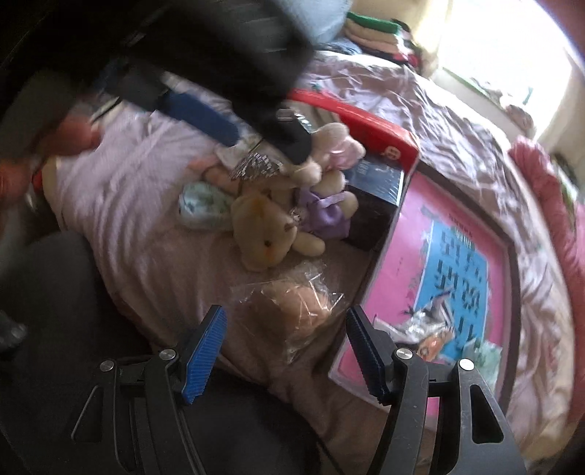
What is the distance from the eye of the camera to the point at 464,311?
0.603ft

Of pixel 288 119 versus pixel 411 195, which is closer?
pixel 288 119

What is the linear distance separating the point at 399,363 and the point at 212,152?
27.8 centimetres

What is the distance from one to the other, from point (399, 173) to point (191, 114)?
0.616ft

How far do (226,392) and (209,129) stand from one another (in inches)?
7.20

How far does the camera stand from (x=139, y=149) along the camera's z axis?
0.776 feet

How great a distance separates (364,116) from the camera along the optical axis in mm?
215

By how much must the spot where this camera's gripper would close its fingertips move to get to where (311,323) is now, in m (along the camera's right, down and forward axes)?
(0.013, 0.009, 0.005)

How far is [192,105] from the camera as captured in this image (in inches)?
4.14

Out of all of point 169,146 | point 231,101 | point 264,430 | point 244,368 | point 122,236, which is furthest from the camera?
point 169,146

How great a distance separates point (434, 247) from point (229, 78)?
256 millimetres

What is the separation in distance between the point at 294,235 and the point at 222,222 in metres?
0.068

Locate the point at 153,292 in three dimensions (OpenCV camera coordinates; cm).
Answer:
(-11.4, 3.6, 16.5)

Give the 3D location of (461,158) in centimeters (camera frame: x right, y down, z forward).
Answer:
(41.4, -22.1, 38.9)

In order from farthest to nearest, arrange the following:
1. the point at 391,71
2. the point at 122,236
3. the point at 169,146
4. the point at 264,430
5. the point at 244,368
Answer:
the point at 391,71, the point at 169,146, the point at 122,236, the point at 244,368, the point at 264,430

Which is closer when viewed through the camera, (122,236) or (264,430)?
(264,430)

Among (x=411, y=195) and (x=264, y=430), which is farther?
(x=411, y=195)

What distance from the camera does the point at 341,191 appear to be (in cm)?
17.1

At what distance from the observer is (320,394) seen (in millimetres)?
143

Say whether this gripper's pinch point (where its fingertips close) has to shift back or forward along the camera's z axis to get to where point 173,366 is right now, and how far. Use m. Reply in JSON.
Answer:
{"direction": "back", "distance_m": 0.063}

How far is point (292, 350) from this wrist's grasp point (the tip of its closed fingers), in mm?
28

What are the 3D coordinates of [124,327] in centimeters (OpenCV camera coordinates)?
(-17.6, 8.3, 18.6)

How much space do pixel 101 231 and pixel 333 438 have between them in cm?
30.1

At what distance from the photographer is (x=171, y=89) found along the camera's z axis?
3.62 inches

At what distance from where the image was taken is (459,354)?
15.9 cm

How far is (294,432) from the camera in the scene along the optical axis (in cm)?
13.1

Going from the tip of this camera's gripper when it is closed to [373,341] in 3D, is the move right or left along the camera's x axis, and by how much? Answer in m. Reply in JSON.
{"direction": "right", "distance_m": 0.034}
